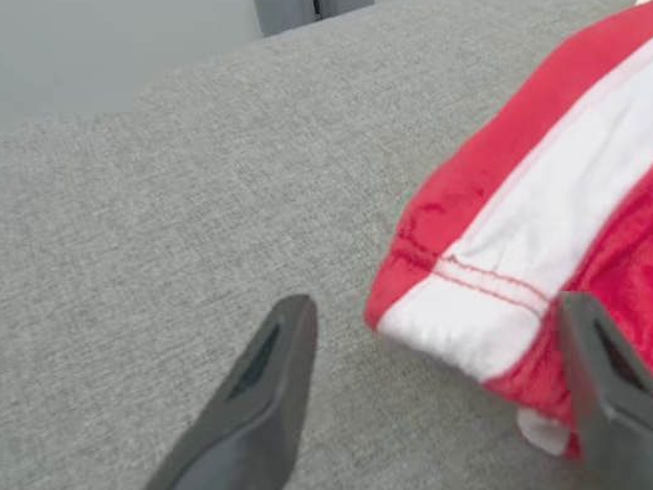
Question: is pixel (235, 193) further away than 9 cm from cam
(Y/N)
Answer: Y

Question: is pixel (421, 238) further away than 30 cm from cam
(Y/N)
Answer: N

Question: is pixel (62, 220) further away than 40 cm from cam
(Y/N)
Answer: N

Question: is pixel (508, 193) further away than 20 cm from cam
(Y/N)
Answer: N

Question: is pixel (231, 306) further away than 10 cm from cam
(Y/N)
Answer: Y

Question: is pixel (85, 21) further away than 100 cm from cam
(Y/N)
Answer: N

